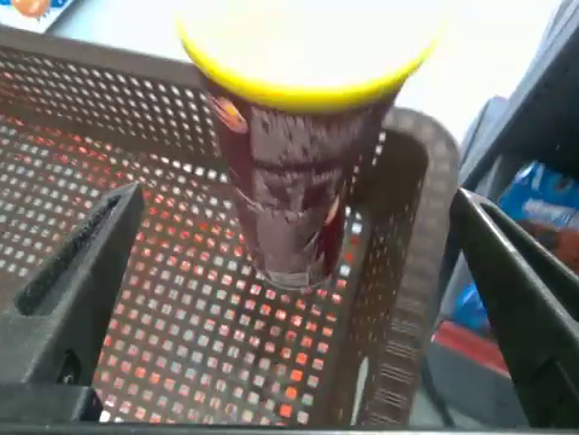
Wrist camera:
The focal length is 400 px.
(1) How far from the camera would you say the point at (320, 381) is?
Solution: 27.2 cm.
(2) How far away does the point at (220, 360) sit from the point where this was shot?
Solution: 28.1 cm.
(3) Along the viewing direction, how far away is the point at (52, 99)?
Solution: 33.2 cm.
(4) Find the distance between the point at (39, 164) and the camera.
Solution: 34.7 cm.
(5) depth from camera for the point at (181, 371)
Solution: 27.8 cm.
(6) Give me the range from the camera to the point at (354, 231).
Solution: 30.9 cm.
